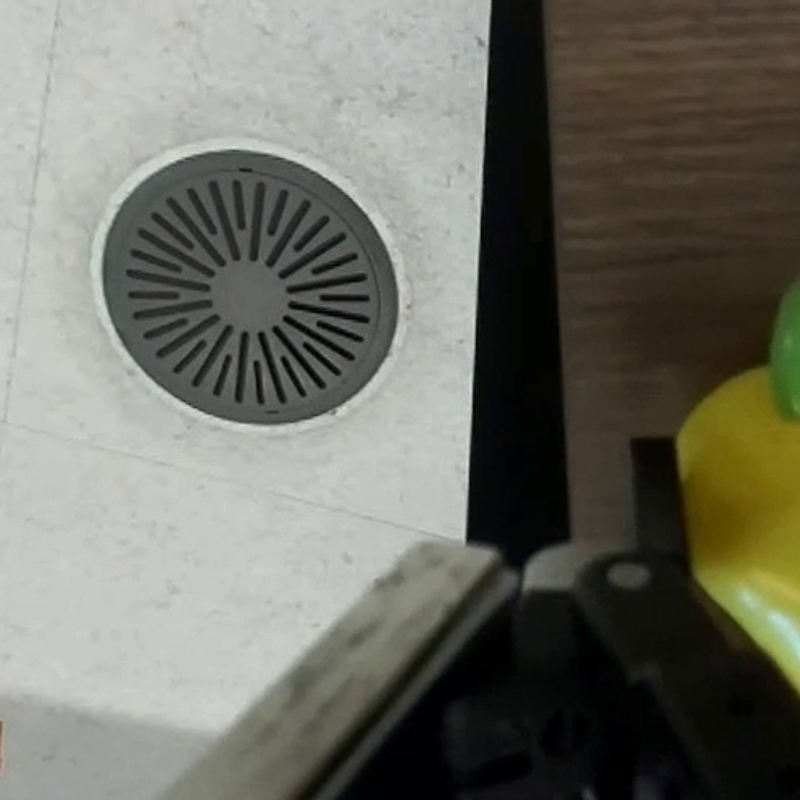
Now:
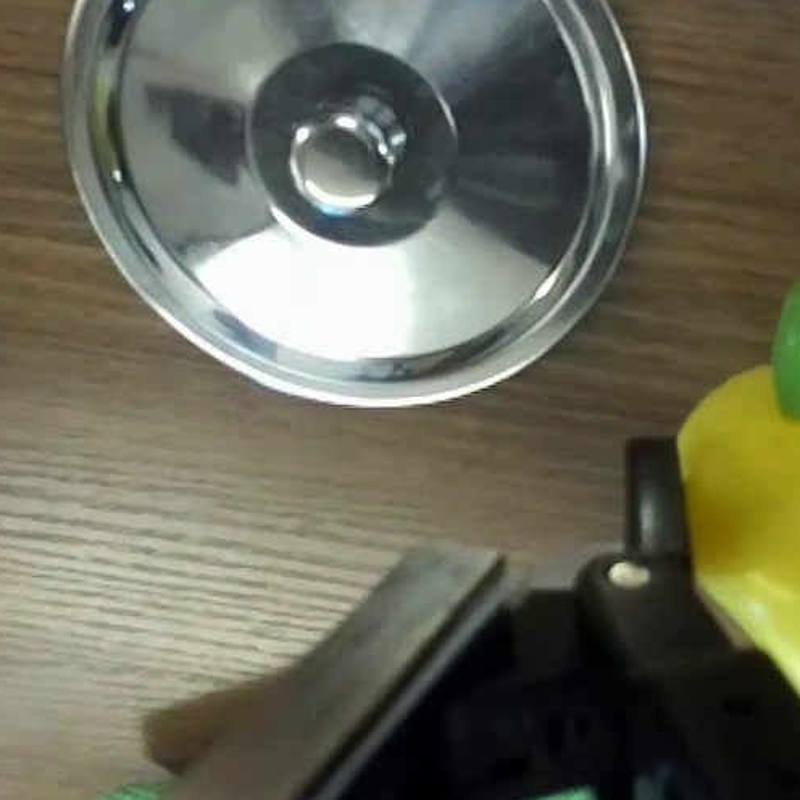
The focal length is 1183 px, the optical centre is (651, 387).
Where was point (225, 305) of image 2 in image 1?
out of view
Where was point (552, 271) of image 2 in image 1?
out of view
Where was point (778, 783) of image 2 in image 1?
on the gripper
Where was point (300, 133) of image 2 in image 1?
out of view
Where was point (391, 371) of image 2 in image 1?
out of view
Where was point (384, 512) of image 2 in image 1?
out of view
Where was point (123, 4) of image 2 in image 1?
out of view
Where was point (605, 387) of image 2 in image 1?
out of view
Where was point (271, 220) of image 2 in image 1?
out of view
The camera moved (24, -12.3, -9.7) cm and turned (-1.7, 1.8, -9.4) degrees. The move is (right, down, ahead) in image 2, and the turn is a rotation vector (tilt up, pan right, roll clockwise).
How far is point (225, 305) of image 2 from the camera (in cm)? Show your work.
Same point in image 1: out of view, so can't triangulate
Depth by eye ≈ 21.2 cm
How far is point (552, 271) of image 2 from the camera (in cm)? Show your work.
Same point in image 1: out of view, so can't triangulate
Depth by eye ≈ 20.8 cm
